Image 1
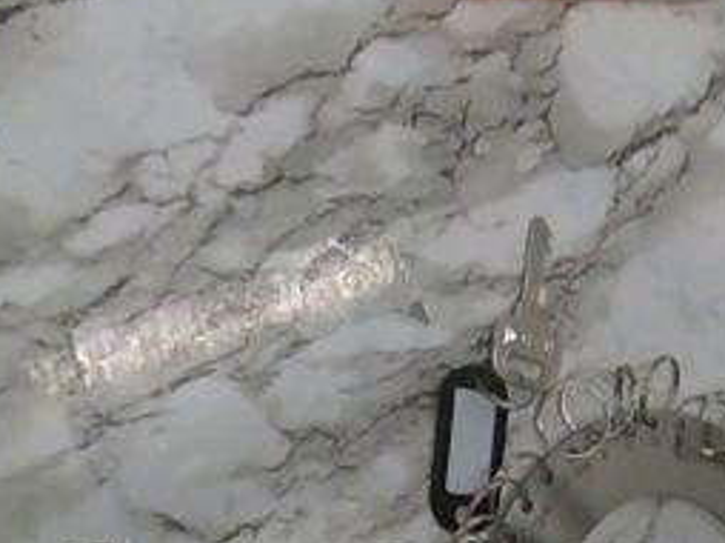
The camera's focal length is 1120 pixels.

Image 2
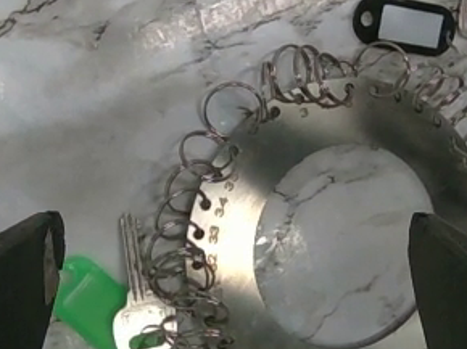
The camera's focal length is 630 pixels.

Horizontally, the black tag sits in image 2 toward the right.
